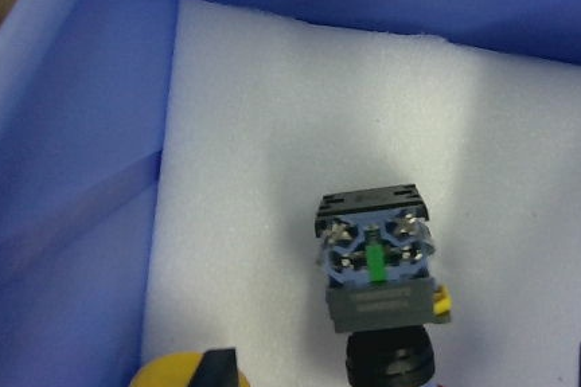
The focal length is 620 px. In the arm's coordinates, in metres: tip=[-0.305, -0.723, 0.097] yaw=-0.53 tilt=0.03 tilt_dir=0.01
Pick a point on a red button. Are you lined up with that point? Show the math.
Red button: pixel (382, 333)
Where the gripper would land: (397, 327)
Error right in the picture ≈ -0.005 m
Error up in the picture ≈ -0.004 m
Picture right, in the arm's axes = (cos(yaw), sin(yaw)) = (cos(-0.53), sin(-0.53)) = (0.863, -0.506)
Picture up, in the arm's axes = (-sin(yaw), cos(yaw)) = (0.506, 0.863)
Move = error right × picture right + error up × picture up = -0.005 × (0.863, -0.506) + (-0.004) × (0.506, 0.863) = (-0.006, -0.001) m
New position = tip + move = (-0.305, -0.723) + (-0.006, -0.001) = (-0.311, -0.724) m
Length of the move = √((-0.006)² + (-0.001)²) = 0.006 m
Lined up (within 0.02 m)? 0.006 < 0.02, so yes
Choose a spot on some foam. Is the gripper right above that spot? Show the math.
Foam: pixel (491, 167)
Where the gripper would land: (397, 327)
Error right in the picture ≈ 0.035 m
Error up in the picture ≈ 0.044 m
Picture right, in the arm's axes = (cos(yaw), sin(yaw)) = (cos(-0.53), sin(-0.53)) = (0.863, -0.506)
Picture up, in the arm's axes = (-sin(yaw), cos(yaw)) = (0.506, 0.863)
Move = error right × picture right + error up × picture up = 0.035 × (0.863, -0.506) + 0.044 × (0.506, 0.863) = (0.052, 0.020) m
New position = tip + move = (-0.305, -0.723) + (0.052, 0.020) = (-0.253, -0.703) m
Length of the move = √(0.052² + 0.020²) = 0.056 m
Lined up (within 0.02 m)? 0.056 ≥ 0.02, so no
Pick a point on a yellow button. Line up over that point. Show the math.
Yellow button: pixel (166, 386)
Where the gripper would land: (397, 327)
Error right in the picture ≈ -0.072 m
Error up in the picture ≈ -0.020 m
Picture right, in the arm's axes = (cos(yaw), sin(yaw)) = (cos(-0.53), sin(-0.53)) = (0.863, -0.506)
Picture up, in the arm's axes = (-sin(yaw), cos(yaw)) = (0.506, 0.863)
Move = error right × picture right + error up × picture up = -0.072 × (0.863, -0.506) + (-0.020) × (0.506, 0.863) = (-0.072, 0.019) m
New position = tip + move = (-0.305, -0.723) + (-0.072, 0.019) = (-0.377, -0.704) m
Length of the move = √((-0.072)² + 0.019²) = 0.074 m
Lined up to begin with (within 0.02 m)? 0.074 ≥ 0.02, so no
